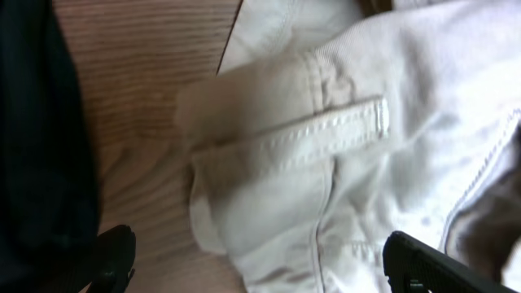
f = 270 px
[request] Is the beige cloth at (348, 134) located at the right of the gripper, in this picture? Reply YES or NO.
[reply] YES
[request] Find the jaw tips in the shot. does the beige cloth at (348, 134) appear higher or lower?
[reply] higher
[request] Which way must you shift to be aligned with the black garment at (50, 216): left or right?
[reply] left
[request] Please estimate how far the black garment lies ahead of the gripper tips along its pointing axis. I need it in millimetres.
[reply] 31 mm
